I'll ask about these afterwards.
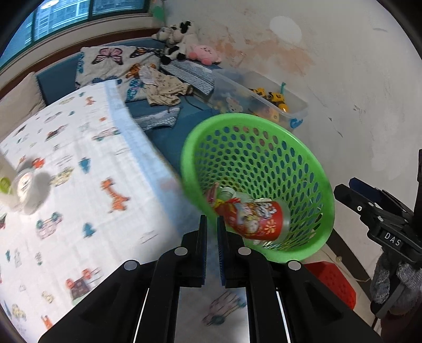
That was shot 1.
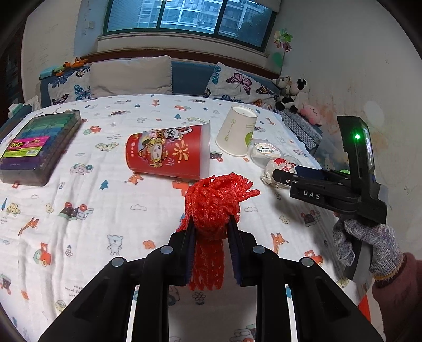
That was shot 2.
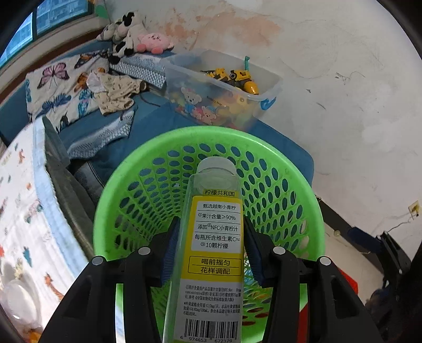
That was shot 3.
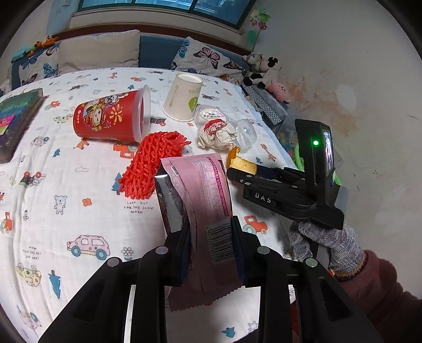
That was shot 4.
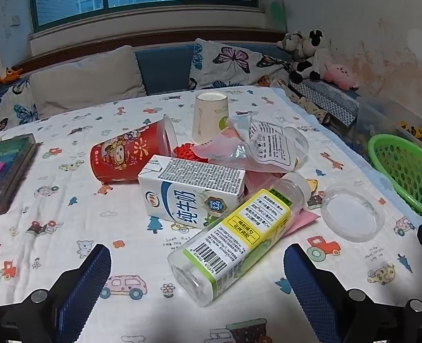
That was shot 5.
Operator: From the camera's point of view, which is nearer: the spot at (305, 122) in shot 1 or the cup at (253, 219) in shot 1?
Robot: Pretty sure it's the cup at (253, 219) in shot 1.
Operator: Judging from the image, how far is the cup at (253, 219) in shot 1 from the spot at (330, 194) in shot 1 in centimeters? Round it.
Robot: I get 15 cm.
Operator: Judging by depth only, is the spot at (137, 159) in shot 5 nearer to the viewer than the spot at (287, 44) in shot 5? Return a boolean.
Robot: True
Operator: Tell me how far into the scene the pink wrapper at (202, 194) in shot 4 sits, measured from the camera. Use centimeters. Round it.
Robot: It's about 12 cm away.
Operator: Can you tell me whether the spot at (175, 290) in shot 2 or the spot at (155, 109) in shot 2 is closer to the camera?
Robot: The spot at (175, 290) in shot 2.
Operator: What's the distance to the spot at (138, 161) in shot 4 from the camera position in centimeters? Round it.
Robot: It's roughly 18 cm from the lens.
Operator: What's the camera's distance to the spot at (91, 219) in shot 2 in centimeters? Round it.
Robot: It's about 16 cm away.
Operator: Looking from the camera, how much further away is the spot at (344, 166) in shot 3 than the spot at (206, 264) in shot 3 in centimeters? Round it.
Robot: Roughly 53 cm farther from the camera.
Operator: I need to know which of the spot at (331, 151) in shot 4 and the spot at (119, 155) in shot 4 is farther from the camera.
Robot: I think the spot at (119, 155) in shot 4.
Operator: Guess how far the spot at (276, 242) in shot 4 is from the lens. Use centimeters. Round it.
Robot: Maybe 22 cm.
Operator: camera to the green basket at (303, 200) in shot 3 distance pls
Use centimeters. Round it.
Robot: It's about 20 cm away.
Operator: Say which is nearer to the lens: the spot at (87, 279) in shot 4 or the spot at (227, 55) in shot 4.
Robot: The spot at (87, 279) in shot 4 sits closer.
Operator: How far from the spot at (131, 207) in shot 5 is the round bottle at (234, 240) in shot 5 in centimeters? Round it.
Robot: Straight line: 16 cm.
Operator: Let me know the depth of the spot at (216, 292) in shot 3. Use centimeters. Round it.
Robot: I'd say 7 cm.
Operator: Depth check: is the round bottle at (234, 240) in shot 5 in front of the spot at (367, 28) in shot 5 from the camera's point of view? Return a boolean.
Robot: True
